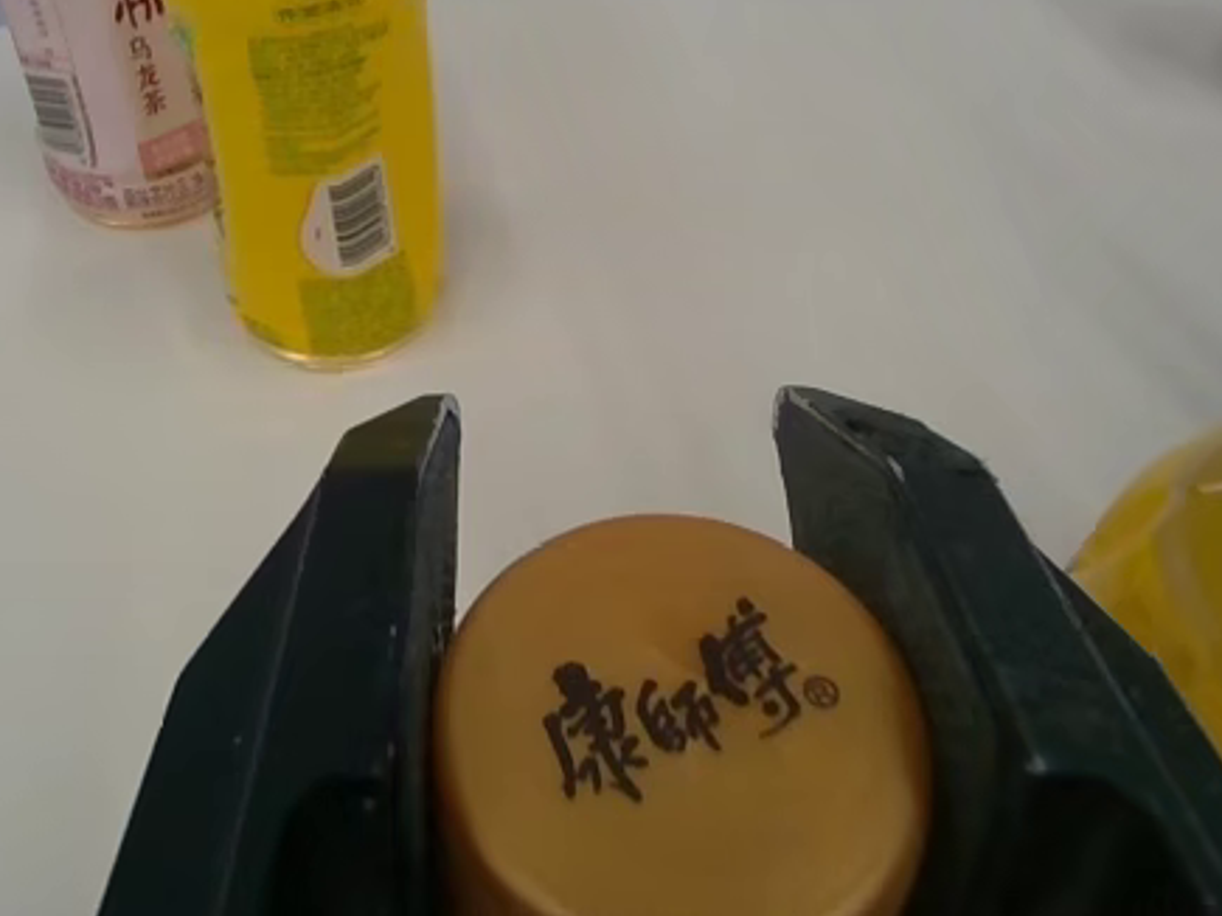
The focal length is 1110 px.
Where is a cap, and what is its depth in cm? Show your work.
Location: (681, 748)
Edge pixels: (434, 755), (925, 755)
Span in pixels = 925 − 434 = 491 px
Physical span ≈ 2.9 cm
Depth = focal length × physical span ÷ span in pixels = 1110 × 2.9 ÷ 491 = 6.6 cm
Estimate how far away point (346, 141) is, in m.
0.25
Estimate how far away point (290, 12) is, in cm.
23.0
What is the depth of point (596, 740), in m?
0.07
